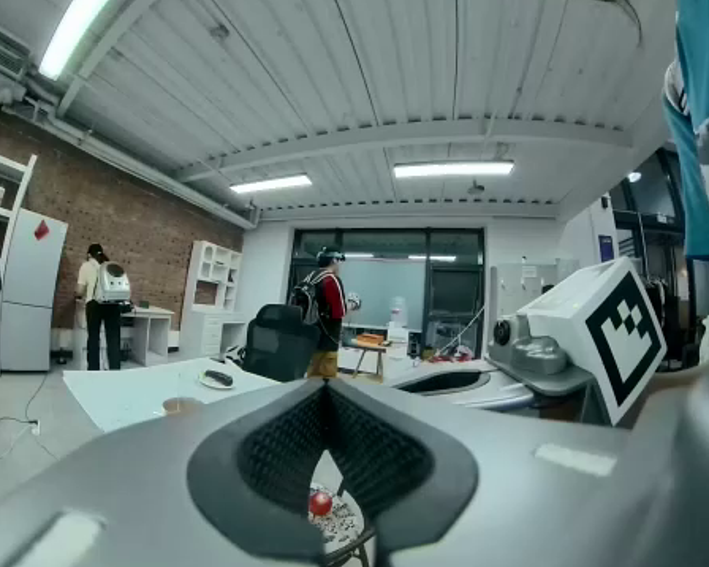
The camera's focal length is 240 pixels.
The additional distance from the camera to pixel (483, 217), beyond pixel (100, 239), is 1.65m.
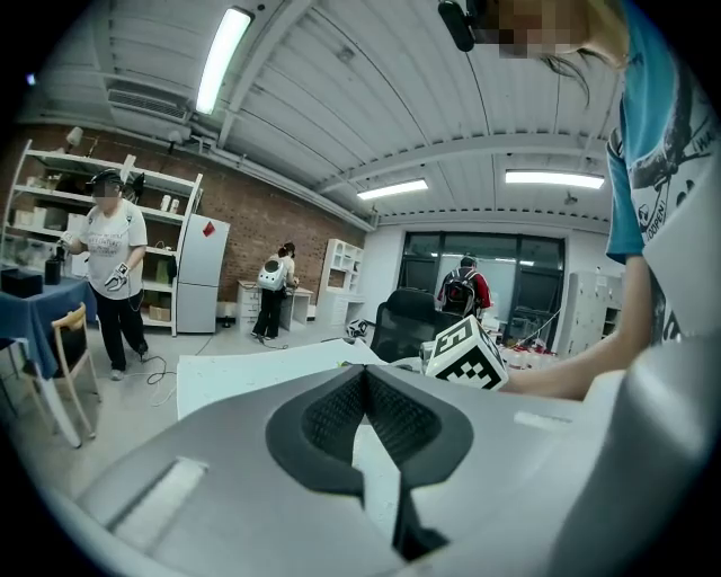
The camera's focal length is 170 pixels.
The additional distance from the camera to pixel (496, 220), beyond pixel (219, 351), is 1.12m.
